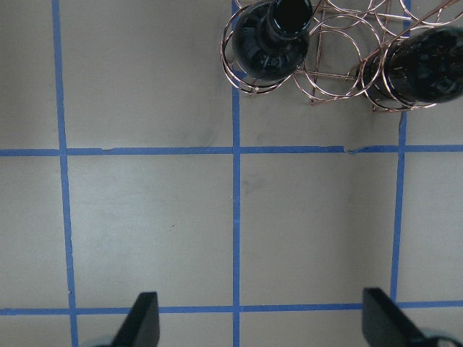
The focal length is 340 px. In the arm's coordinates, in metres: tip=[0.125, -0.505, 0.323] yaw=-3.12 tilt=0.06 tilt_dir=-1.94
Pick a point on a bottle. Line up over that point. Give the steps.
Bottle: at (283, 45)
Where the gripper would land: (237, 200)
Error right in the image ≈ 0.034 m
Error up in the image ≈ 0.153 m
Image right, in the arm's axes = (cos(yaw), sin(yaw)) = (cos(-3.12), sin(-3.12)) = (-1.000, -0.022)
Image up, in the arm's axes = (-sin(yaw), cos(yaw)) = (0.022, -1.000)
Move = error right × image right + error up × image up = 0.034 × (-1.000, -0.022) + 0.153 × (0.022, -1.000) = (-0.031, -0.154) m
Target = tip + move = (0.125, -0.505) + (-0.031, -0.154) = (0.094, -0.659) m
Length of the move = √((-0.031)² + (-0.154)²) = 0.157 m
Lined up before moving (within 0.02 m)? 0.157 ≥ 0.02, so no
